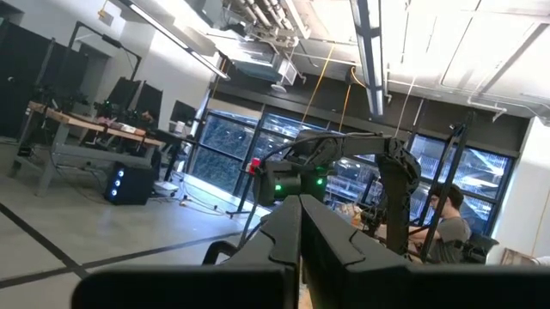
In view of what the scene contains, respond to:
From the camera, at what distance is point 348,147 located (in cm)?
53.3

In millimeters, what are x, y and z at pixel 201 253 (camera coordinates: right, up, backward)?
(-759, -972, -2804)

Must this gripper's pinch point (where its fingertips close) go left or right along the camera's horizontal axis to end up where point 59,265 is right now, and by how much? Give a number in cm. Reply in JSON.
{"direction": "left", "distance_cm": 146.9}

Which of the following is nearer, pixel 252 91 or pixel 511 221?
pixel 511 221

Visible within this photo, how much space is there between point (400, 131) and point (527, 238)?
83.29 inches

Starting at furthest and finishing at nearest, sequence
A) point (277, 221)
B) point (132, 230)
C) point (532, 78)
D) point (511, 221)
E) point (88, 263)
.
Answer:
point (511, 221)
point (532, 78)
point (132, 230)
point (88, 263)
point (277, 221)

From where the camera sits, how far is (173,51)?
462.3 centimetres

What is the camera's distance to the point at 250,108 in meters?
5.39

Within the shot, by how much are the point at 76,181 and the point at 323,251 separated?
4130mm

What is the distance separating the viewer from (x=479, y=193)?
4.01 meters

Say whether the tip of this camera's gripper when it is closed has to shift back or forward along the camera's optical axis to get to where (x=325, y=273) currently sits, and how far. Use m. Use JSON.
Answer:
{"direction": "back", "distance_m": 0.038}

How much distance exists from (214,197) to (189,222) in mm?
1576

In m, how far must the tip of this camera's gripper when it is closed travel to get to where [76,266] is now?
2.38

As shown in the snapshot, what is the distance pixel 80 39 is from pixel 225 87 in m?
2.60

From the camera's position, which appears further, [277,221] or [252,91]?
[252,91]

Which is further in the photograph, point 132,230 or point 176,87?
point 176,87

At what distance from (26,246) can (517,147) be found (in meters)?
5.59

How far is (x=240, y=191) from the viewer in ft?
16.86

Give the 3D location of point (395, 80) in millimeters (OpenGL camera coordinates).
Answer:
(1806, 1173, -4210)

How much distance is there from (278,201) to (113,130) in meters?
3.32

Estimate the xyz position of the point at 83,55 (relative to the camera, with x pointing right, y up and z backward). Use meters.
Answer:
(-2.474, 1.310, -3.533)

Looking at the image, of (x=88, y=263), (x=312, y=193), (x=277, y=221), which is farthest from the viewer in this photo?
(x=88, y=263)

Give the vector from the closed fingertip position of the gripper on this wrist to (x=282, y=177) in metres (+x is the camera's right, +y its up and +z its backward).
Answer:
(-0.001, -0.014, -0.352)

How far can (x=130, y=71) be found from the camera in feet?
12.95

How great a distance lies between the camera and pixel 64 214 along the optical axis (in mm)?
2577

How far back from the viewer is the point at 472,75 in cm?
349.7

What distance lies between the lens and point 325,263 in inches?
2.81
